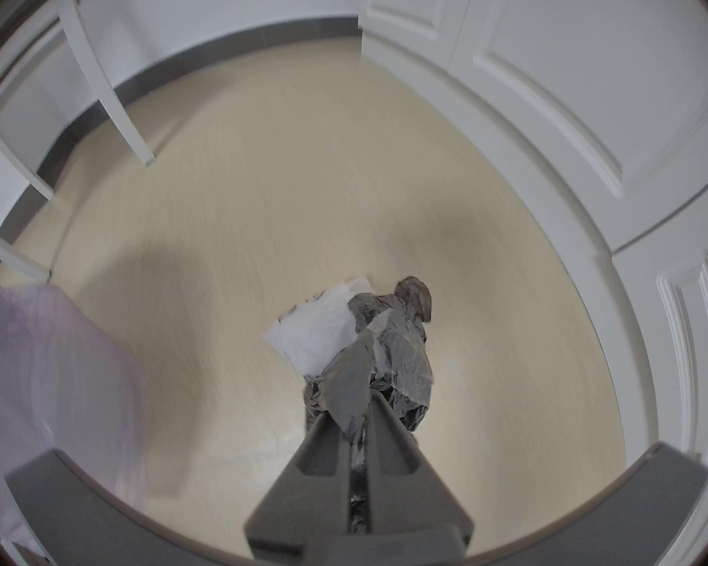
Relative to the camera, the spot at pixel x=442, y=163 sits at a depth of 0.31 meters.
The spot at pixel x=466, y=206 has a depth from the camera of 0.28 meters.
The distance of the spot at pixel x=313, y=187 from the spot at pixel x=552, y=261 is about 0.37 meters.
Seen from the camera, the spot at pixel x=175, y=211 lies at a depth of 0.26 meters.
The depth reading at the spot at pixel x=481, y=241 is 0.26 meters.
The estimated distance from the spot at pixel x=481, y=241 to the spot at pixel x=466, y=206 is 0.06 meters.
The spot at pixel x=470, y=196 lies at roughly 0.29 meters from the camera.
